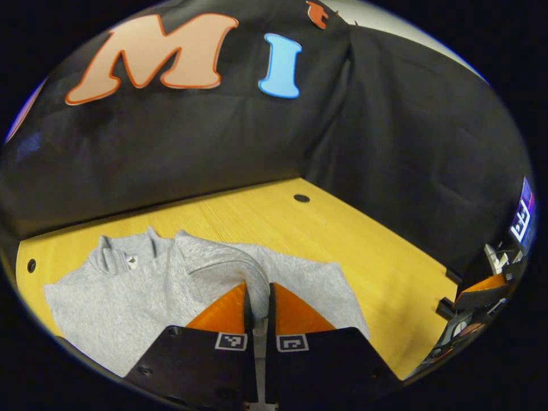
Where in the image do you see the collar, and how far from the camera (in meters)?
(118, 258), 0.210 meters

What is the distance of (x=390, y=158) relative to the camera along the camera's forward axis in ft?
1.466

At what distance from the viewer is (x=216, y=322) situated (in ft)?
0.245

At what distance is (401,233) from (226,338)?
642mm

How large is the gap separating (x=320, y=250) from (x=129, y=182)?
1.392 feet

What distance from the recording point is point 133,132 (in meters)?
0.242

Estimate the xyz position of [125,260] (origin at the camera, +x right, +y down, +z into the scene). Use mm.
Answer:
(-242, 101, 212)

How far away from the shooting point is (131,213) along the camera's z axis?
337 mm

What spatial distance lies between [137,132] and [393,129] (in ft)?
2.079

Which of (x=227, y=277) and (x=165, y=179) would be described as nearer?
(x=227, y=277)

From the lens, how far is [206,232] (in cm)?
33.7

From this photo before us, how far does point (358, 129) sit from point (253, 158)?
1.179 ft

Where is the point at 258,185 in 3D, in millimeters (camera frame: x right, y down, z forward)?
(-49, -71, 571)

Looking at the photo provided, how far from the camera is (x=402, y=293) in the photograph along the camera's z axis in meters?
0.240

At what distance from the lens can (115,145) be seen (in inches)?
9.01

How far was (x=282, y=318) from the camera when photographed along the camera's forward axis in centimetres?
8.4

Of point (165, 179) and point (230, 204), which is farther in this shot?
point (230, 204)

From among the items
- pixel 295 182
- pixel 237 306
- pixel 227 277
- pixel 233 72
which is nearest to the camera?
pixel 237 306
